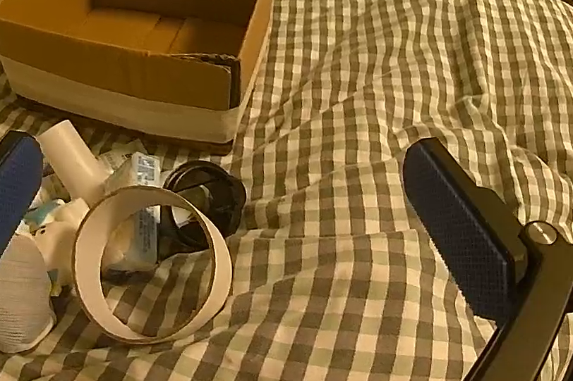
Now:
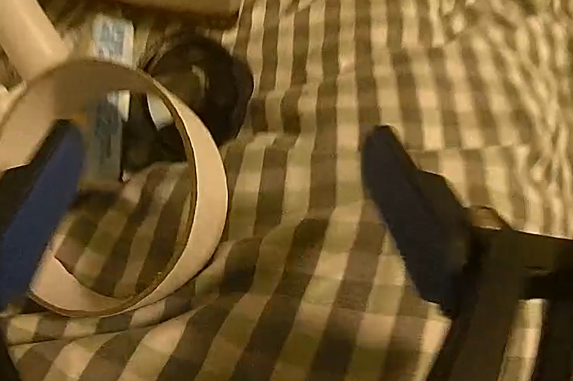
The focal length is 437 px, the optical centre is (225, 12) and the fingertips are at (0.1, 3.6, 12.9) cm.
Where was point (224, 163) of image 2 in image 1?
[229, 251]
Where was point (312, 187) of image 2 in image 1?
[286, 262]
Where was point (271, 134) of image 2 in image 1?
[259, 229]
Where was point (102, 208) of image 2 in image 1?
[143, 283]
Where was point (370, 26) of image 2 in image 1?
[333, 149]
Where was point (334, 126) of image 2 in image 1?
[303, 222]
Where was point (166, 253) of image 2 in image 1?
[191, 307]
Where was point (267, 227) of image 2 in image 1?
[256, 286]
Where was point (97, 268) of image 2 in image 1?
[143, 320]
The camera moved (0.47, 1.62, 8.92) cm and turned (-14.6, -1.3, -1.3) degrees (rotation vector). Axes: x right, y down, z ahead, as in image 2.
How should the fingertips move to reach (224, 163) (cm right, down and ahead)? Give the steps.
Match in image 1: (229, 251)
Lens distortion: too large to triangulate
Depth by eye: about 17.1 cm
Right of the camera: about 0.0 cm
Down from the camera: about 6.2 cm
From the fingertips = (right, down, depth) - fingertips = (0.0, 6.2, 17.1) - (0.1, 3.6, 12.9) = (-0.1, 2.6, 4.2) cm
Would the fingertips close on that exact spot? no
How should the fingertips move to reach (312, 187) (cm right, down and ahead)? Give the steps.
Match in image 1: (286, 262)
Lens distortion: too large to triangulate
Depth by eye: about 14.5 cm
Right of the camera: about 3.1 cm
Down from the camera: about 6.3 cm
From the fingertips = (right, down, depth) - fingertips = (3.1, 6.3, 14.5) - (0.1, 3.6, 12.9) = (3.0, 2.7, 1.6) cm
Would the fingertips close on that exact spot? no
